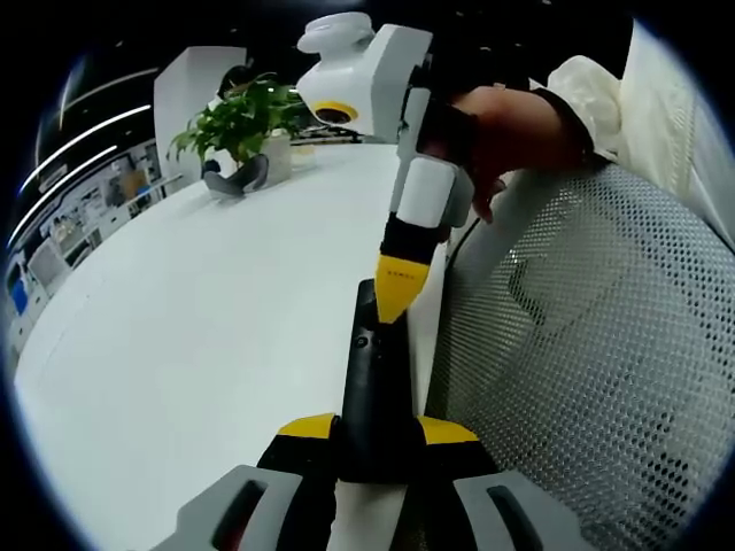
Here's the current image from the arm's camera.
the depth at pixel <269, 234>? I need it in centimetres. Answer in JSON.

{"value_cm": 30.1}

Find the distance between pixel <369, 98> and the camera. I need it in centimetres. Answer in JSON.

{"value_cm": 9.7}

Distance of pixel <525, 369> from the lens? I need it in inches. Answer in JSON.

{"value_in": 4.7}

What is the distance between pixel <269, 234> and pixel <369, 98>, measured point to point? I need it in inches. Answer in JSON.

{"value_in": 9.9}

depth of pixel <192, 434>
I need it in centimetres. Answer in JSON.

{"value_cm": 10.1}

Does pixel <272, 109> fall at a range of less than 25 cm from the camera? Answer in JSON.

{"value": false}

